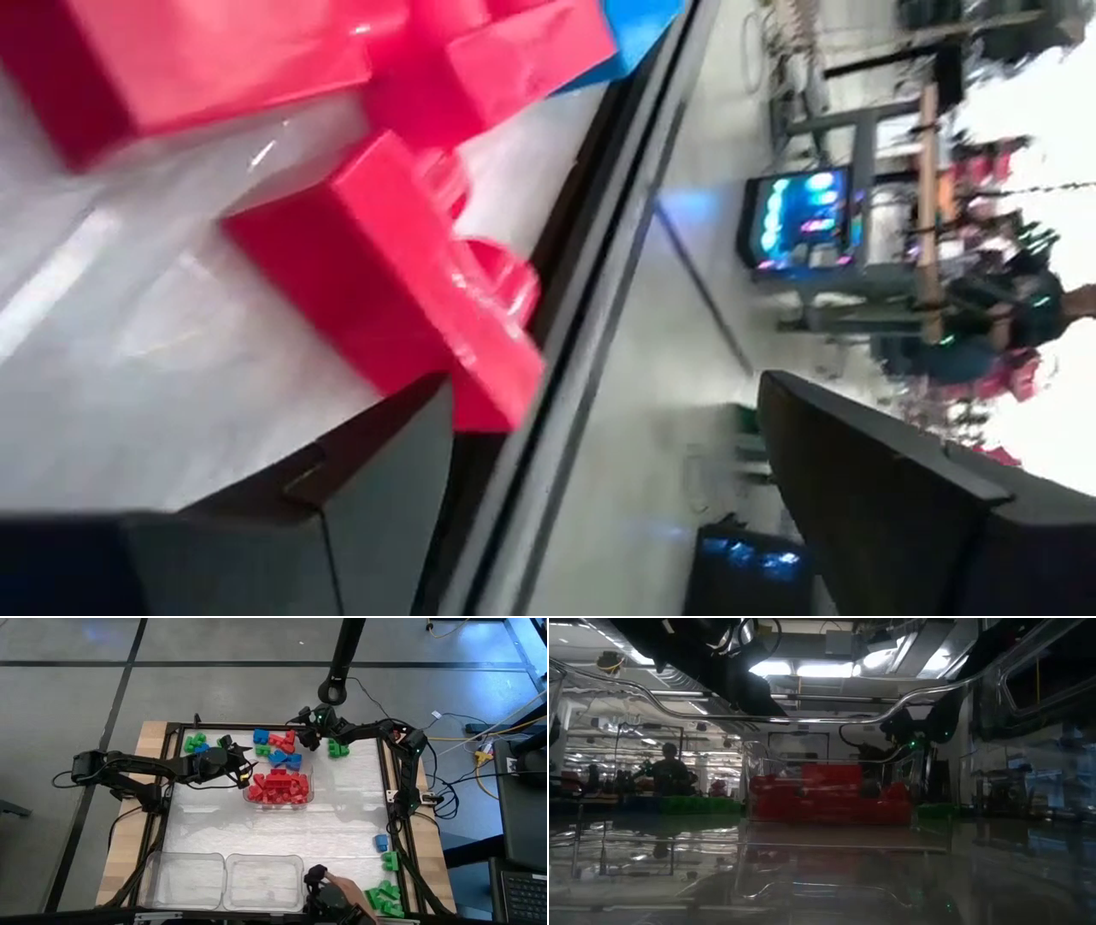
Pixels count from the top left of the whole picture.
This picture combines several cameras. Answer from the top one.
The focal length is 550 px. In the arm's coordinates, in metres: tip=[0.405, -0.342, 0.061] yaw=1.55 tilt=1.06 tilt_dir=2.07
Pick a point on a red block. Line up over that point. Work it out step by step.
Red block: pixel (394, 281)
Where the gripper would land: (500, 393)
Gap right in the image ≈ -0.027 m
Gap up in the image ≈ 0.022 m
Image right, in the arm's axes = (cos(yaw), sin(yaw)) = (cos(1.55), sin(1.55)) = (0.021, 1.000)
Image up, in the arm's axes = (-sin(yaw), cos(yaw)) = (-1.000, 0.021)
Move = gap right × image right + gap up × image up = -0.027 × (0.021, 1.000) + 0.022 × (-1.000, 0.021) = (-0.023, -0.027) m
New position = tip + move = (0.405, -0.342) + (-0.023, -0.027) = (0.382, -0.369) m
Distance to move = √((-0.023)² + (-0.027)²) = 0.035 m
Lined up to begin with (within 0.02 m)? 0.035 ≥ 0.02, so no
